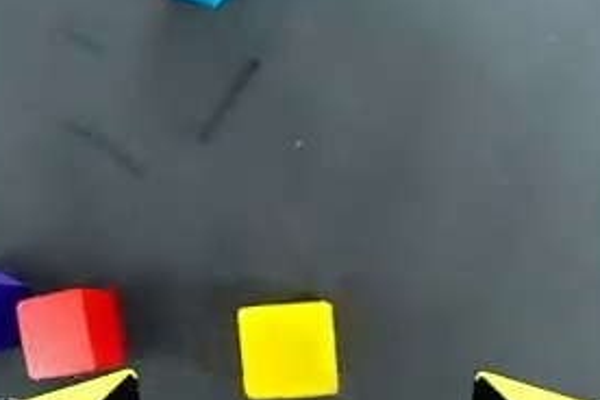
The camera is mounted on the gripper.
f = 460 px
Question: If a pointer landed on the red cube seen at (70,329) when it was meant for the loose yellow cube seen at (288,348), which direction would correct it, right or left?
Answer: right

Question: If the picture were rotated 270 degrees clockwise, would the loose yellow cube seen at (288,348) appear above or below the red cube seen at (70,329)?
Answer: above

